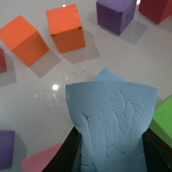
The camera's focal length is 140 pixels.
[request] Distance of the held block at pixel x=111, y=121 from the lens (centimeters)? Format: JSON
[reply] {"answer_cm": 8.3}
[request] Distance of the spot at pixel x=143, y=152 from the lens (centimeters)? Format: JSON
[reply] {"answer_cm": 7.8}
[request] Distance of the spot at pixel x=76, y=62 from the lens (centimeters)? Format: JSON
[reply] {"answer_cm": 30.4}
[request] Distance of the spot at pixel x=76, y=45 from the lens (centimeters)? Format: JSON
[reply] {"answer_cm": 30.0}
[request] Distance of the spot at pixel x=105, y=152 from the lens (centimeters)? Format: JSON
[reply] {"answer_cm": 8.1}
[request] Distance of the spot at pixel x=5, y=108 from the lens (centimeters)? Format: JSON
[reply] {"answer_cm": 28.7}
